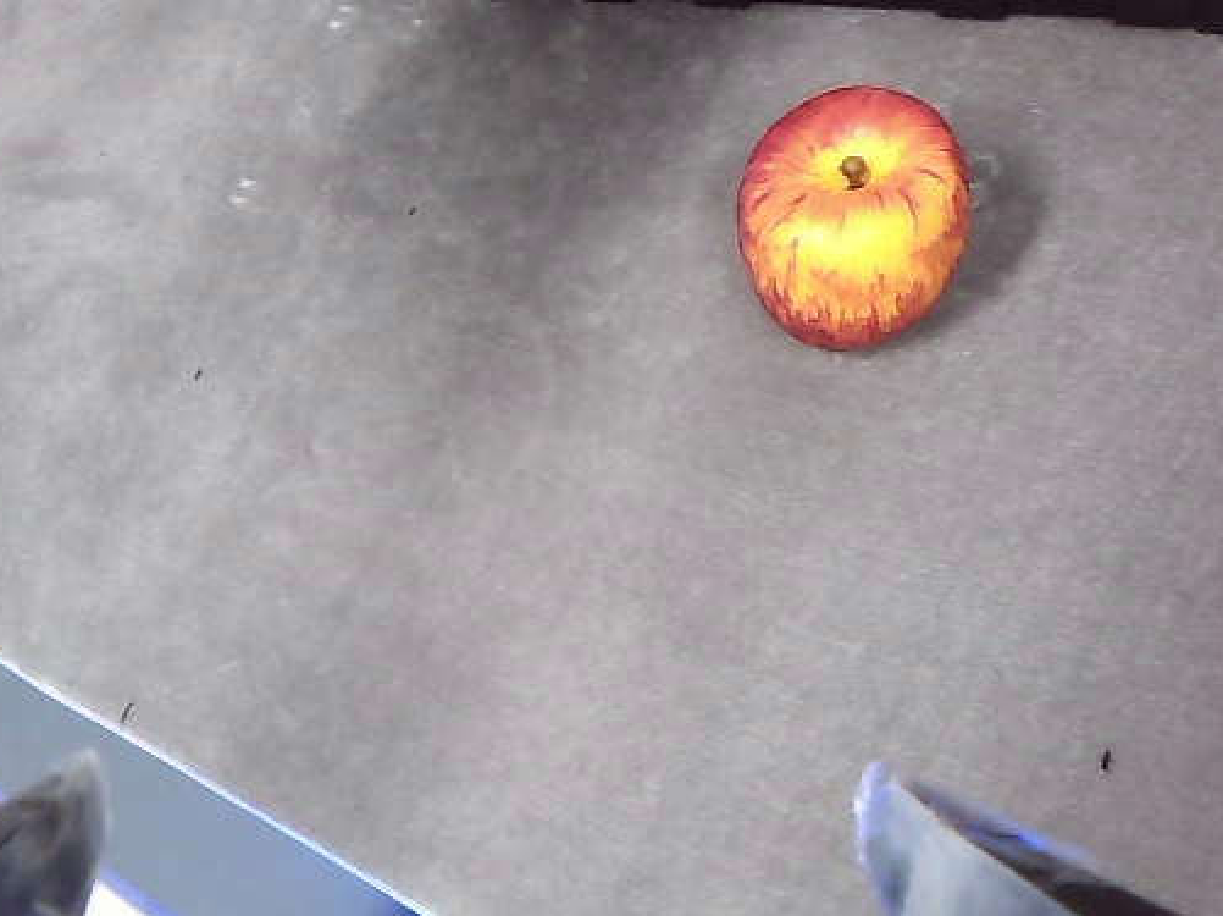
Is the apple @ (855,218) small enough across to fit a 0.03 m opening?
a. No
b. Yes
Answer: a. No
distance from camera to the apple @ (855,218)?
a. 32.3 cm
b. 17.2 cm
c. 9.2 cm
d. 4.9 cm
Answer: a. 32.3 cm
